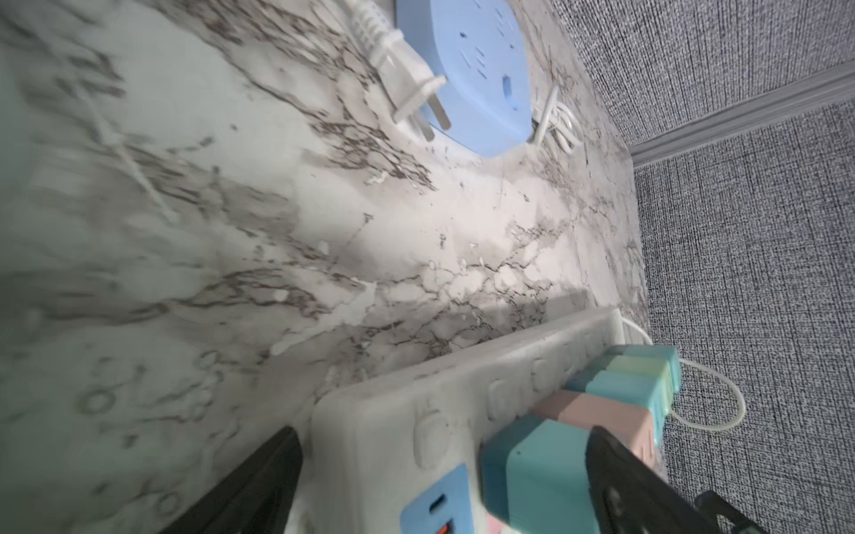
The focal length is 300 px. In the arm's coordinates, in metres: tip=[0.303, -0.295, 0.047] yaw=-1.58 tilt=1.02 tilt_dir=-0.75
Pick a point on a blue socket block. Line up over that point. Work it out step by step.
Blue socket block: at (441, 507)
Going straight down, the gripper lands at: (437, 440)
Gap right in the image ≈ -0.002 m
Gap up in the image ≈ -0.017 m
Image right, in the arm's axes = (cos(yaw), sin(yaw)) = (cos(-1.58), sin(-1.58)) = (-0.009, -1.000)
Image up, in the arm's axes = (-sin(yaw), cos(yaw)) = (1.000, -0.009)
Move = gap right × image right + gap up × image up = -0.002 × (-0.009, -1.000) + (-0.017) × (1.000, -0.009) = (-0.017, 0.002) m
Target = tip + move = (0.303, -0.295) + (-0.017, 0.002) = (0.286, -0.293) m
Length of the move = √((-0.017)² + 0.002²) = 0.017 m
Lined up before the move (within 0.02 m)? 0.017 < 0.02, so yes
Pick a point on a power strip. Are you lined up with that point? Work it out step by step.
Power strip: at (405, 425)
Going straight down, the gripper lands at: (437, 440)
Gap right in the image ≈ -0.015 m
Gap up in the image ≈ 0.007 m
Image right, in the arm's axes = (cos(yaw), sin(yaw)) = (cos(-1.58), sin(-1.58)) = (-0.009, -1.000)
Image up, in the arm's axes = (-sin(yaw), cos(yaw)) = (1.000, -0.009)
Move = gap right × image right + gap up × image up = -0.015 × (-0.009, -1.000) + 0.007 × (1.000, -0.009) = (0.007, 0.015) m
Target = tip + move = (0.303, -0.295) + (0.007, 0.015) = (0.310, -0.280) m
Length of the move = √(0.007² + 0.015²) = 0.017 m
Lined up (within 0.02 m)? 0.017 < 0.02, so yes
